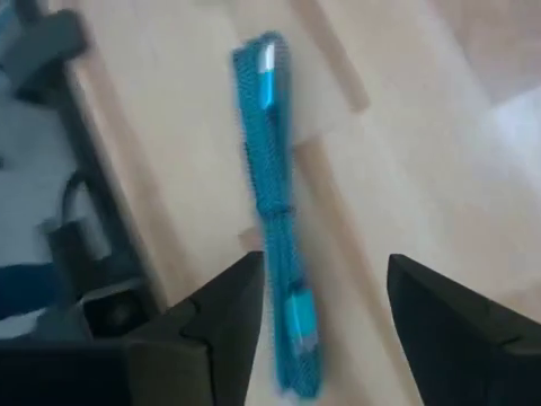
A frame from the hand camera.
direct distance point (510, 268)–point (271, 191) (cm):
11.1
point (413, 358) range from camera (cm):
8.7
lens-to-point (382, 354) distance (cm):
17.4
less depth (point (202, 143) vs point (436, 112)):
point (436, 112)
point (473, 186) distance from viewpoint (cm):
15.6
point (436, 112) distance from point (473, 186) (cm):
3.7
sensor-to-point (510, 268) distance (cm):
15.2
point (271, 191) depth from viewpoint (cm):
17.4
